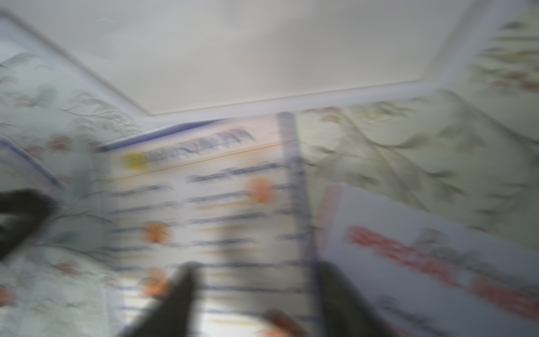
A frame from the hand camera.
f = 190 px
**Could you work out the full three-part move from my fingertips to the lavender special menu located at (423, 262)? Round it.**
Right by 7 cm; up by 1 cm; back by 0 cm.

